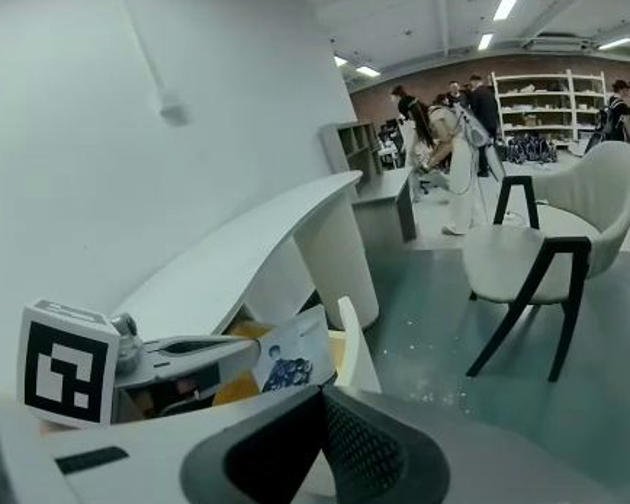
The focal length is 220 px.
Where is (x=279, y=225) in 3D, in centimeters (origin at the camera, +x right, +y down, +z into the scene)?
(-9.3, -6.9, 57.2)

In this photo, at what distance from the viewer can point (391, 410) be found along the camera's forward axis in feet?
0.226

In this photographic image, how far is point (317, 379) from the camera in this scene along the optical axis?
0.262 metres

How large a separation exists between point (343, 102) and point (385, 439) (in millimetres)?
2475

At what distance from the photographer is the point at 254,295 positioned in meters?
1.062

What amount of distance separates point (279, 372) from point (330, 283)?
0.773 meters

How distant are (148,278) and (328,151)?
1439mm

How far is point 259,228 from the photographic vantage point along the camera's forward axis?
62.6cm

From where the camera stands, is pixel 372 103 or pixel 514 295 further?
pixel 372 103

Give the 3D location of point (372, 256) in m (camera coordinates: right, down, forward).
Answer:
(0.459, 0.032, 1.724)

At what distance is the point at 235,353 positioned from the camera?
0.173m

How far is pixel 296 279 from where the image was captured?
132.5 centimetres

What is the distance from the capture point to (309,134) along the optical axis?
1511mm

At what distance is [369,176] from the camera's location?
2.022 m

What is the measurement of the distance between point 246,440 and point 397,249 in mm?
1783

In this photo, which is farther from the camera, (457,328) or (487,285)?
(457,328)

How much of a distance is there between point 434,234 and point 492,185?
6.105 feet

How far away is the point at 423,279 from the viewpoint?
1.289m

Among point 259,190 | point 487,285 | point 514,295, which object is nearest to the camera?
point 514,295

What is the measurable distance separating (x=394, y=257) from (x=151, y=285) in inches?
59.51

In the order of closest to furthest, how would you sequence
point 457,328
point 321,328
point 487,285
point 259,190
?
point 321,328 < point 487,285 < point 457,328 < point 259,190

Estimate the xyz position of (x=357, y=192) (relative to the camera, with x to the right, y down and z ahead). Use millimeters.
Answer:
(359, -510, 1833)

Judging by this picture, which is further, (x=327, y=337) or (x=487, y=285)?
(x=487, y=285)
